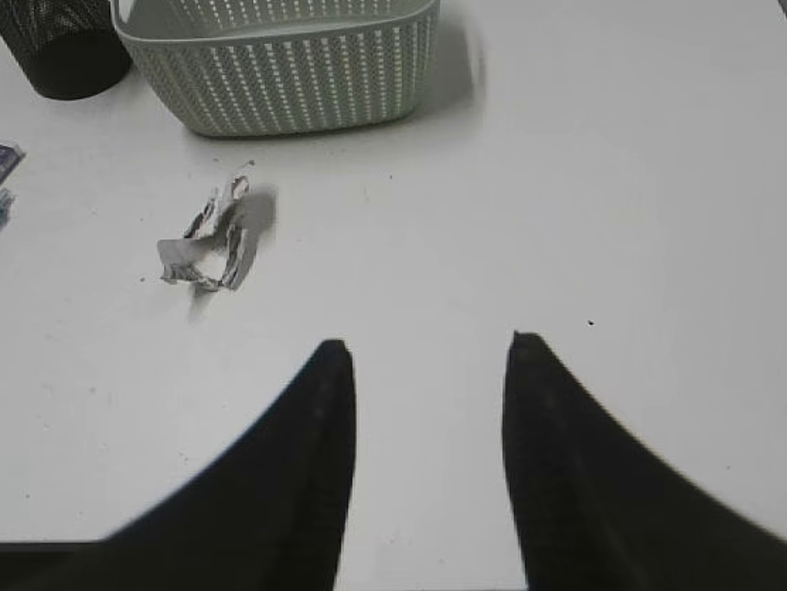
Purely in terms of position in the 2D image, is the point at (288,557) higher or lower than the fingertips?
lower

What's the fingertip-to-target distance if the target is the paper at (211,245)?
roughly 0.33 m

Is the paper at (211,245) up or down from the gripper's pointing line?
down

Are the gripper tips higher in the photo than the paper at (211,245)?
no

